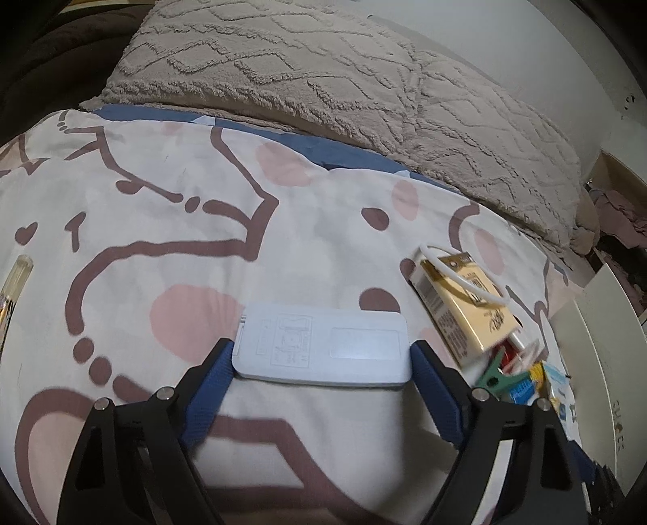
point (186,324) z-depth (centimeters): 10
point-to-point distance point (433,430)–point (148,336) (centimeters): 14
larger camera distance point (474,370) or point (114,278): point (474,370)
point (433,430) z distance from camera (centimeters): 9
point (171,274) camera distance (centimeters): 12
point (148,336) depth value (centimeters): 9
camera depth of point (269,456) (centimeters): 8
